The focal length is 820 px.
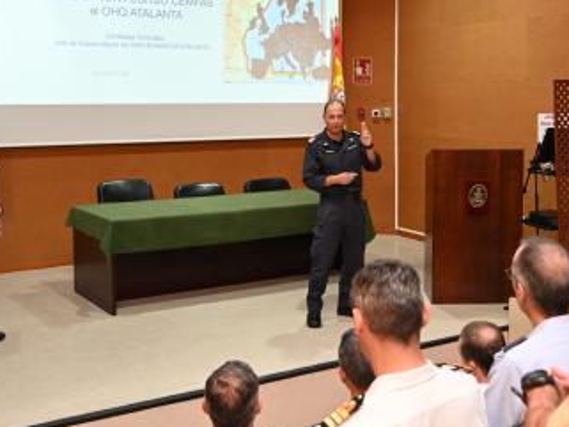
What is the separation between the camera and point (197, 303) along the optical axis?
572cm

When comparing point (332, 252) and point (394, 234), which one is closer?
point (332, 252)

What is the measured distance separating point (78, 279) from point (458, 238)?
271 centimetres

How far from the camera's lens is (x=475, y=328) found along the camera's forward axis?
2881mm

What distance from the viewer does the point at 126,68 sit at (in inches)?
275

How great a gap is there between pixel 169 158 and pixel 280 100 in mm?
1197

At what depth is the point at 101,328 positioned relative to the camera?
17.0 feet

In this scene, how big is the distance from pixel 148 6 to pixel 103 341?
10.6 ft

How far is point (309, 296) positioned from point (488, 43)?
322 cm

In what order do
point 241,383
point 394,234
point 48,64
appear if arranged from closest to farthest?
point 241,383
point 48,64
point 394,234

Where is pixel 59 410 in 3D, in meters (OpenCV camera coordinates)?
(-1.00, 0.87, 3.88)

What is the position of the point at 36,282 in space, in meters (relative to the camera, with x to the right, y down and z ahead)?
(-1.87, 0.51, 6.51)

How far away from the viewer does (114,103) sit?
7.00m

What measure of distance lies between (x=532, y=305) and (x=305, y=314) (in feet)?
10.3

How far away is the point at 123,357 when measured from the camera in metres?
4.63

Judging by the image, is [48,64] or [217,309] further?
[48,64]

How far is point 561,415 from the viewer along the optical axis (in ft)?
4.44

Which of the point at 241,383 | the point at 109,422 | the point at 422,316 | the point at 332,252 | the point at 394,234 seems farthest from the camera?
the point at 394,234

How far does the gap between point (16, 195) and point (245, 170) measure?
6.69 feet

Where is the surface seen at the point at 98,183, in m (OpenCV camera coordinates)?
(-1.58, -0.27, 7.21)

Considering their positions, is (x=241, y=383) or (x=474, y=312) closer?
(x=241, y=383)

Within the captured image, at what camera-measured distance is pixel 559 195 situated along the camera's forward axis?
562 cm

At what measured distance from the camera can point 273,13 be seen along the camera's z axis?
299 inches
